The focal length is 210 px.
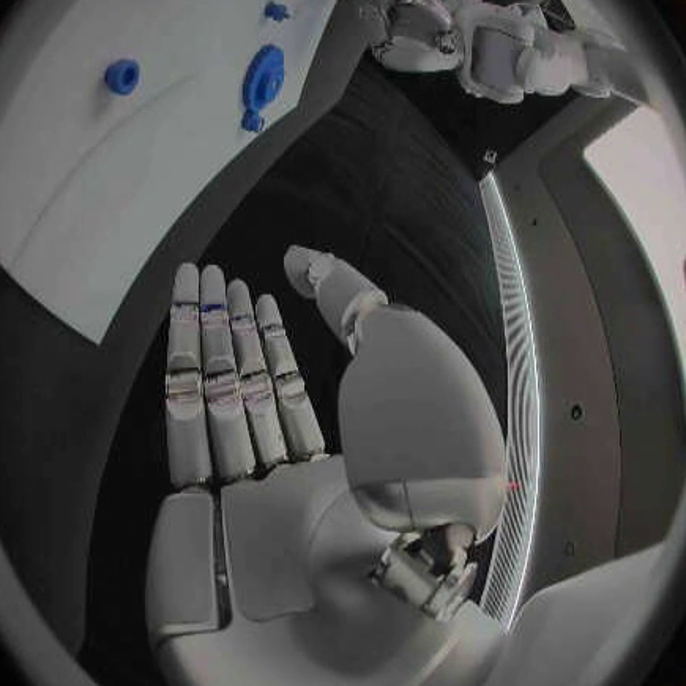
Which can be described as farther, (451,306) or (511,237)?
(511,237)

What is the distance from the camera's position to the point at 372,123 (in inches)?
46.33

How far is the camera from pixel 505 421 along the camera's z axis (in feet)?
3.898

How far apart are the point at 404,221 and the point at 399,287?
36.1 cm

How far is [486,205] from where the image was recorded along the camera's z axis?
201.0 centimetres

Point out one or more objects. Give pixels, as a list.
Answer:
- board (100, 208)

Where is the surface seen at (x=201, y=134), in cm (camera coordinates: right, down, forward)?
(-12.1, -14.4, 12.2)

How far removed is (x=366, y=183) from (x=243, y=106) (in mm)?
953

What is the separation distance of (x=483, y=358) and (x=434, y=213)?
2.650 feet

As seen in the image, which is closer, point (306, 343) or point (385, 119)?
point (306, 343)

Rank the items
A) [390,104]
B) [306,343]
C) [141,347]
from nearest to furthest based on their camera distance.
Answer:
[141,347] < [306,343] < [390,104]

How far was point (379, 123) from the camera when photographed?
1.220 m

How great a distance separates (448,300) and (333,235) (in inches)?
27.44

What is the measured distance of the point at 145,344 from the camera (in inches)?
8.29

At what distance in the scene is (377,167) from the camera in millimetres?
1044

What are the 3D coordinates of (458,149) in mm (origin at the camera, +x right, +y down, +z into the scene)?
(1472, -1914, 2008)

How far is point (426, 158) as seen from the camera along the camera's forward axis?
1.451 m

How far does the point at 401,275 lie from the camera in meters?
0.919
